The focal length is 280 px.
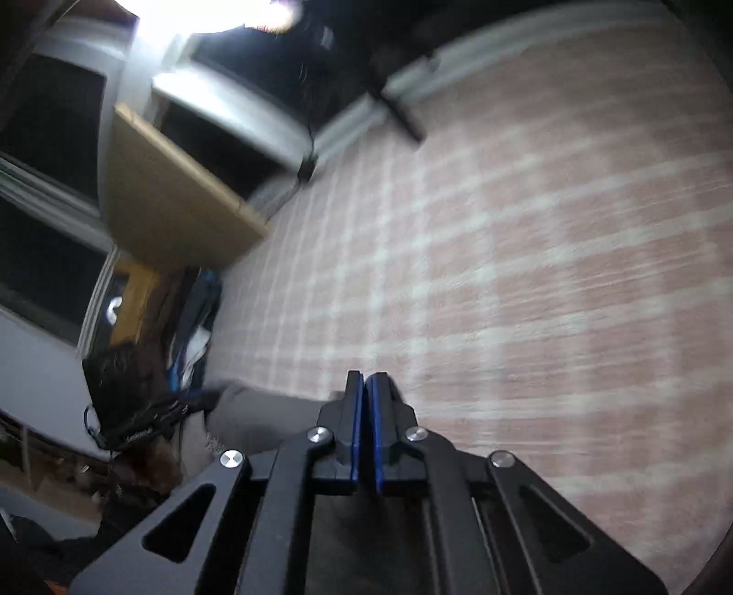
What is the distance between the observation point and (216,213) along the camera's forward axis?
0.492 meters

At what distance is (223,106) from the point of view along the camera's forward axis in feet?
1.180

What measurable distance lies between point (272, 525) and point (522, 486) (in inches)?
2.37

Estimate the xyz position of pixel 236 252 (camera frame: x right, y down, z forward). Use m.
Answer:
(-0.302, -0.122, 0.606)

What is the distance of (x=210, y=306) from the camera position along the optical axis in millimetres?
567

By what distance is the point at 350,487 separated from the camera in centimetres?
6.6

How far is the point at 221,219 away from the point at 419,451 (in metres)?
0.577

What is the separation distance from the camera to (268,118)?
0.421 m

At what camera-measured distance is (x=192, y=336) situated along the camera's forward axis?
531 mm

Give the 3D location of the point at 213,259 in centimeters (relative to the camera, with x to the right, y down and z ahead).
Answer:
(-39.3, -11.8, 65.0)

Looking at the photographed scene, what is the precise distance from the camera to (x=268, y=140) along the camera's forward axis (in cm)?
43.0

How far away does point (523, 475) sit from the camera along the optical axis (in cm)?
5.5

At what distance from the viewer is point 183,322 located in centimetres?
52.6

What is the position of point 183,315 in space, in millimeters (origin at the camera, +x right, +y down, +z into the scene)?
(-401, 23, 527)

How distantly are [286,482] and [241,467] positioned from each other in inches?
0.58
